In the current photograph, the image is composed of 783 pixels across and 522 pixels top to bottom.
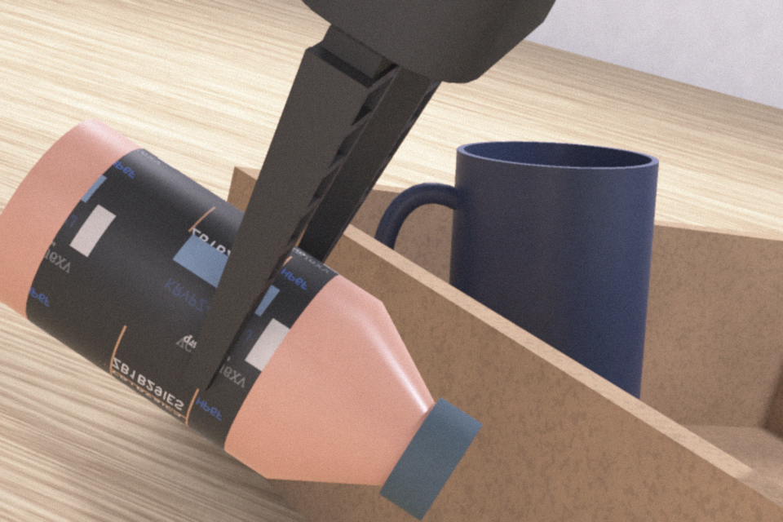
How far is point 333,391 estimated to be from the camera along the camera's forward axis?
406 mm

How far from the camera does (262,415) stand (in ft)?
1.34

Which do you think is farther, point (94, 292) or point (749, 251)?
point (749, 251)

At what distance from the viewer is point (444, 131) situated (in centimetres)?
197.7

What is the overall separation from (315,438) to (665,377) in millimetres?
565

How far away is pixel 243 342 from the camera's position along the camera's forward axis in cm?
40.6

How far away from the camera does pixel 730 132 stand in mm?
2827

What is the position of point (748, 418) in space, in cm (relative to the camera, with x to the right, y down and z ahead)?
(21.6, 9.5, 98.9)

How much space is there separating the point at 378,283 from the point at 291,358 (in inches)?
10.17

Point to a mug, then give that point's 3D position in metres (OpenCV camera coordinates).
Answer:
(552, 244), at (0.068, -0.007, 0.696)

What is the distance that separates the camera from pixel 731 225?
5.866ft

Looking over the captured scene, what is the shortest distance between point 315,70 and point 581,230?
364mm

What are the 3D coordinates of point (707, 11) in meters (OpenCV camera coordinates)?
(0.712, -0.561, 3.688)

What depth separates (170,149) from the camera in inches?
56.88

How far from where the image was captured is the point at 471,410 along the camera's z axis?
601mm

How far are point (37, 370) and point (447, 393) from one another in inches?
10.50

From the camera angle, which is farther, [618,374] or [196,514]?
[618,374]
